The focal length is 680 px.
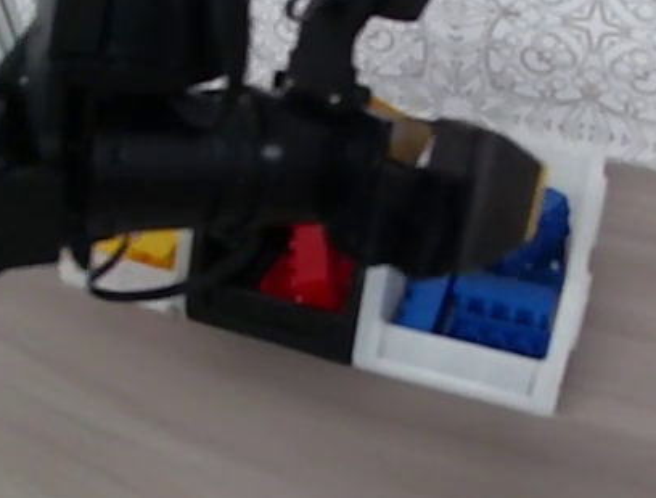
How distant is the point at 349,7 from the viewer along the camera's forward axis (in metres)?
0.262

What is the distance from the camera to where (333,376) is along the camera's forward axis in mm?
422

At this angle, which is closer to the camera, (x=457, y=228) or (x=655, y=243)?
(x=457, y=228)

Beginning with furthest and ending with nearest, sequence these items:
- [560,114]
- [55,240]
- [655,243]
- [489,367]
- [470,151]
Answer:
[560,114]
[655,243]
[489,367]
[470,151]
[55,240]

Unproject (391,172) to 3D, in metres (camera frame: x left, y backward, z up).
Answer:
(-0.024, -0.252, 0.029)

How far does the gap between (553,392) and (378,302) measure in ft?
0.366

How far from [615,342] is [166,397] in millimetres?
296

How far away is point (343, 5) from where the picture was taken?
26.2 centimetres

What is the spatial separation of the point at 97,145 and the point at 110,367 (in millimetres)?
274

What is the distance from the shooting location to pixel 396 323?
0.403m

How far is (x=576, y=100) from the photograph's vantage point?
21.55 inches

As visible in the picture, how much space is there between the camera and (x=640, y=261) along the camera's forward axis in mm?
450

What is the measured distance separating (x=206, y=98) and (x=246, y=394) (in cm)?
23.3

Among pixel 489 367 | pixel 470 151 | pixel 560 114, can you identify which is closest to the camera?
pixel 470 151

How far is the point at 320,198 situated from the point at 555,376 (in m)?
0.173

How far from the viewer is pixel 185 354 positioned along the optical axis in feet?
1.482

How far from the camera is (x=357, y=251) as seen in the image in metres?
0.263

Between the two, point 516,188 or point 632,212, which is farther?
point 632,212

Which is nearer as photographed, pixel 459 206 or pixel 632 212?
pixel 459 206

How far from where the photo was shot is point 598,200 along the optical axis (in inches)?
15.57

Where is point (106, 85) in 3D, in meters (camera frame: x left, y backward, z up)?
(0.071, -0.204, 0.053)

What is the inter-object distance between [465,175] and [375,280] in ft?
0.466

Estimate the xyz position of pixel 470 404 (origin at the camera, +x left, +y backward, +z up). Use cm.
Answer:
(-8.5, -39.1, -9.3)
